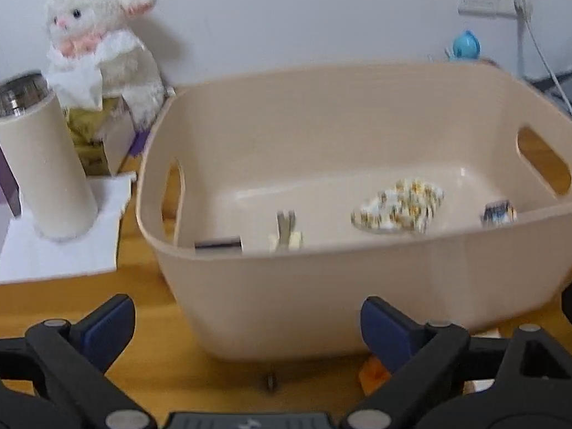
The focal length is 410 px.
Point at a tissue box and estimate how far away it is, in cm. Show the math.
Position in the image: (102, 134)
Edges: (95, 110), (116, 173)
Apparent span = sqrt((116 - 95)**2 + (173 - 110)**2) = 66 px
Real span ~ 7.4 cm
Depth = focal length * real span / apparent span = 410 * 7.4 / 66 = 46.0 cm
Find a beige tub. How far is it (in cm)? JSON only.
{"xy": [308, 142], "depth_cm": 36.4}
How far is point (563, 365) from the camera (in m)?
0.07
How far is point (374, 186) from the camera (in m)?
0.37
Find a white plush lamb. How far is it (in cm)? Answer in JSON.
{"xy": [96, 57], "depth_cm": 45.0}
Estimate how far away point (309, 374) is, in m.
0.25
